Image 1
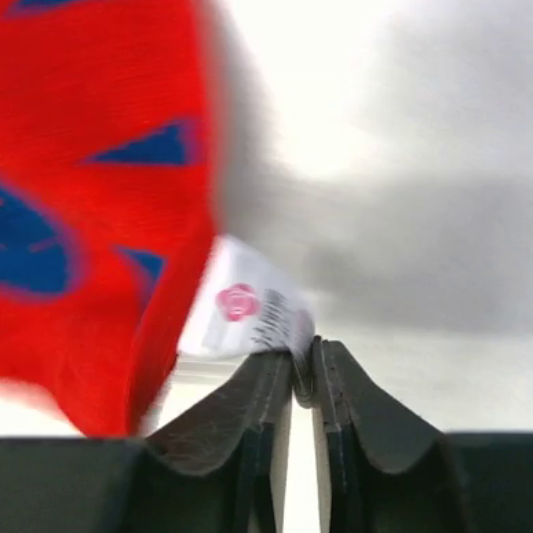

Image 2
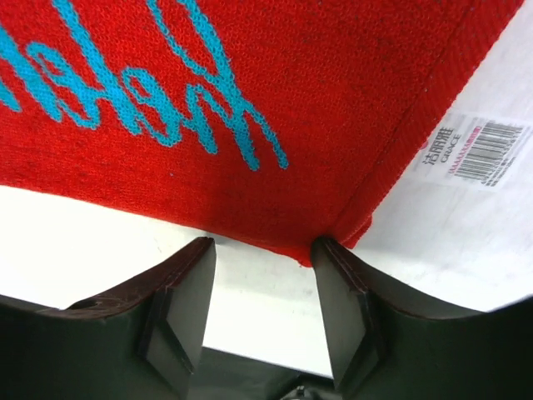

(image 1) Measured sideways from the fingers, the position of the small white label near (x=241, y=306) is 1.4 cm to the left.
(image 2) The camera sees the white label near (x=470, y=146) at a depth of 11.4 cm.
